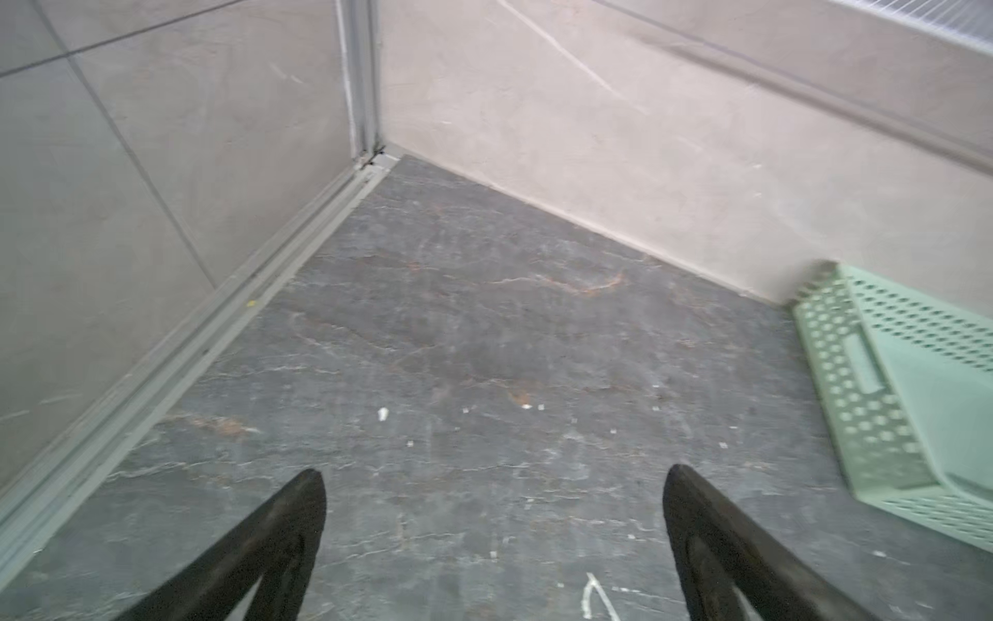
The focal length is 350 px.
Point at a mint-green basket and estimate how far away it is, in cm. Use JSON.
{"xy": [898, 350], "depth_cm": 47.8}
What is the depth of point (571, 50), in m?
0.385
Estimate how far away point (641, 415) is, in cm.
34.8
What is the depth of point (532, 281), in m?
0.418
